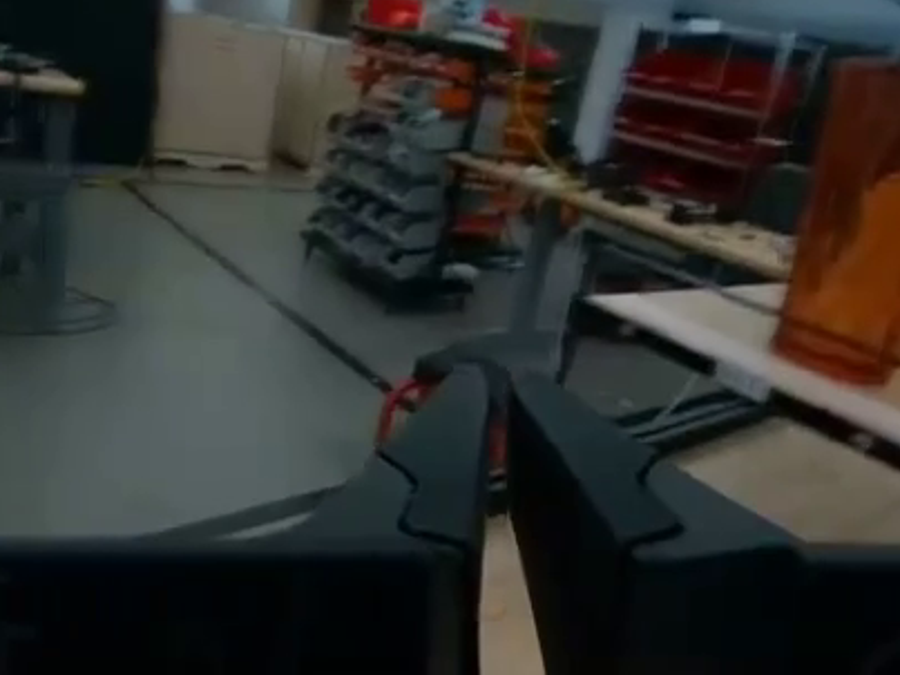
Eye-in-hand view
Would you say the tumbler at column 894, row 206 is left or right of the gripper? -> Right.
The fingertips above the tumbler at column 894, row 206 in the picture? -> No.
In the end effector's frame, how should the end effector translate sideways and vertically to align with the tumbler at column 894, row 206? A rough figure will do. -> 0.22 m right and 0.04 m down.
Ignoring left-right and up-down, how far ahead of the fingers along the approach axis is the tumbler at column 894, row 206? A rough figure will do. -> 0.26 m.
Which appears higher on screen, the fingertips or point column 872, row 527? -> The fingertips.
